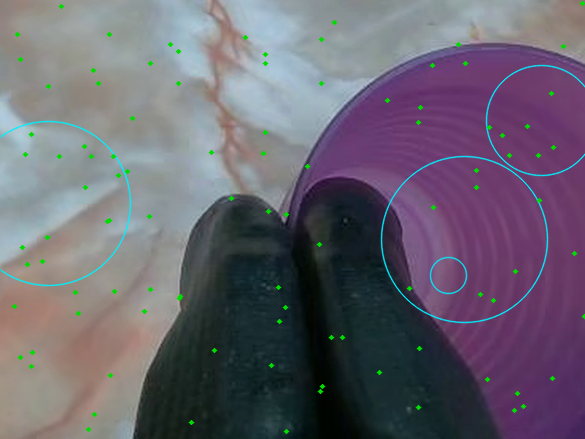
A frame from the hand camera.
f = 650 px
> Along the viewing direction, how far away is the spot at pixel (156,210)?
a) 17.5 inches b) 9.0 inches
b
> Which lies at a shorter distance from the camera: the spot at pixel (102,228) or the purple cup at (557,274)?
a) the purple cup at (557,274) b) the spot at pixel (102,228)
a
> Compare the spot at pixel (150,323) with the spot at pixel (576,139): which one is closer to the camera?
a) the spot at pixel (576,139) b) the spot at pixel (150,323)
a
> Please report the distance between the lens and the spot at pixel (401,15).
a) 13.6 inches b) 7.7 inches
a
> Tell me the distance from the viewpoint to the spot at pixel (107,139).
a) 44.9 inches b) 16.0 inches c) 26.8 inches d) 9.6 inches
d
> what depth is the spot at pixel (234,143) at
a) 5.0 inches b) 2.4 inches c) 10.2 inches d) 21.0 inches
c
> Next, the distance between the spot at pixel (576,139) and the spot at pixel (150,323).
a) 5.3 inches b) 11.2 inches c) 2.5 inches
a
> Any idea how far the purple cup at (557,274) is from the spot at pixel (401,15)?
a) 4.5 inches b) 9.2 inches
b
